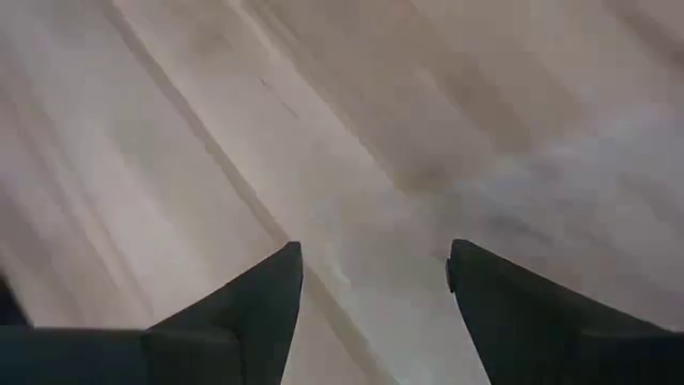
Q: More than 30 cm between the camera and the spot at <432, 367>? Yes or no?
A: No.
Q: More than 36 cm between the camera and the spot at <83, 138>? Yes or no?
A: No.
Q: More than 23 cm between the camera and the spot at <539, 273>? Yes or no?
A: No.
